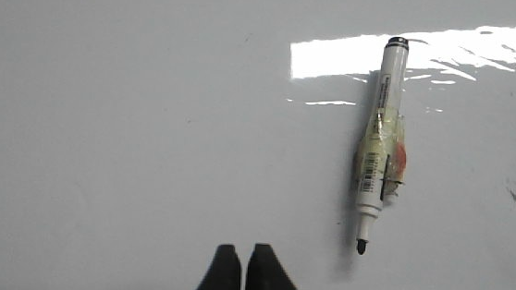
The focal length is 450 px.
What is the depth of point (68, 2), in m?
0.321
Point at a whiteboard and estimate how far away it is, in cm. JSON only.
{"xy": [157, 103], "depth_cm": 29.6}
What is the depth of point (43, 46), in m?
0.309
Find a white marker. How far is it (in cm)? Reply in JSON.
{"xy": [382, 150], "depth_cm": 26.0}
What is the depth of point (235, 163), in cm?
28.2
